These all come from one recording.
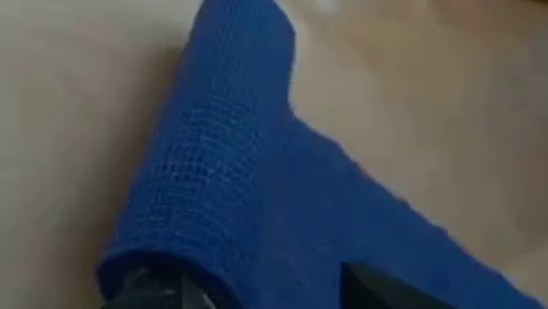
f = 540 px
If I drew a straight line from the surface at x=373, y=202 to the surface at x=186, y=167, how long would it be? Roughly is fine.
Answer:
Between the surface at x=373, y=202 and the surface at x=186, y=167, the distance is 10 cm.
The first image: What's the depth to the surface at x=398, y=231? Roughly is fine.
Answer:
The estimated depth of the surface at x=398, y=231 from the camera is 20 cm.
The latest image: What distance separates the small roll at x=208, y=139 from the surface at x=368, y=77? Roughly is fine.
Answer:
The surface at x=368, y=77 lies at a distance from the small roll at x=208, y=139 of about 14 cm.
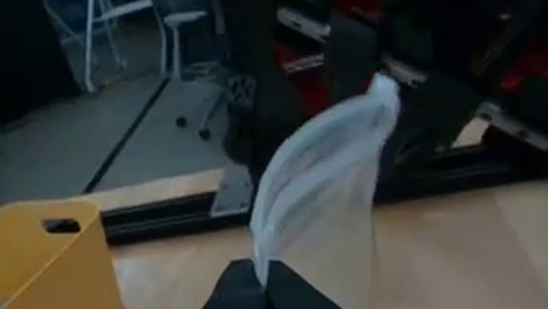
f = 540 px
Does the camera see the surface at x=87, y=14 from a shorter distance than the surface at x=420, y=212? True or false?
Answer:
False
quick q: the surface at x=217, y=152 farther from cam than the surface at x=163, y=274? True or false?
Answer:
True
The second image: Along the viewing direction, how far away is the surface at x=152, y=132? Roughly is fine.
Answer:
The z-distance from the camera to the surface at x=152, y=132 is 340 cm.
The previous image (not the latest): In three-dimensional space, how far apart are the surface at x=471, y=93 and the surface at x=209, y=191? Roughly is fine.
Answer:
The 3D distance between the surface at x=471, y=93 and the surface at x=209, y=191 comes to 24 cm.
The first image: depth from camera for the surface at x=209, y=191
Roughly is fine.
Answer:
The image puts the surface at x=209, y=191 at a depth of 12 cm.
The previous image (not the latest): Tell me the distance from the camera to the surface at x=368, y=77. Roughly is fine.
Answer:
The camera is separated from the surface at x=368, y=77 by 25 cm.
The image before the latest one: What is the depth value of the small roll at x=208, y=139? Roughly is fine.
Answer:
Seen from the camera, the small roll at x=208, y=139 lies at a depth of 13 cm.
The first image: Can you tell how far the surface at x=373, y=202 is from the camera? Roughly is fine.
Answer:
The surface at x=373, y=202 is at a depth of 20 cm.
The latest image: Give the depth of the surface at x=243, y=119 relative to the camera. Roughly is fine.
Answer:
From the lens, the surface at x=243, y=119 is about 62 cm away.
